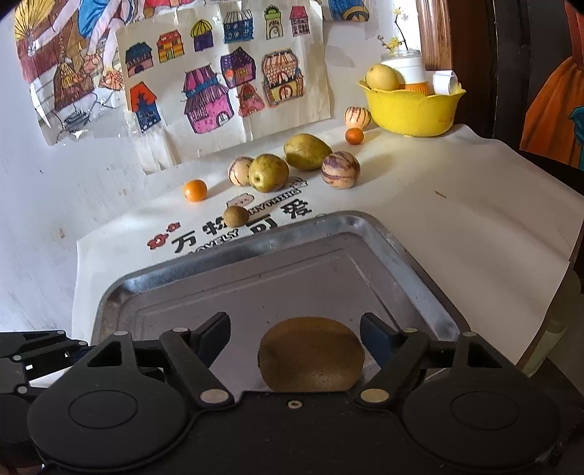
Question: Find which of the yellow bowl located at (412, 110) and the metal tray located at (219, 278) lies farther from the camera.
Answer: the yellow bowl

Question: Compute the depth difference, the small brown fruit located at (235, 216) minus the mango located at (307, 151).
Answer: approx. -0.058 m

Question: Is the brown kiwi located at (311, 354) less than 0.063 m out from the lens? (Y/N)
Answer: N

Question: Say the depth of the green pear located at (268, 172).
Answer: approx. 0.334 m

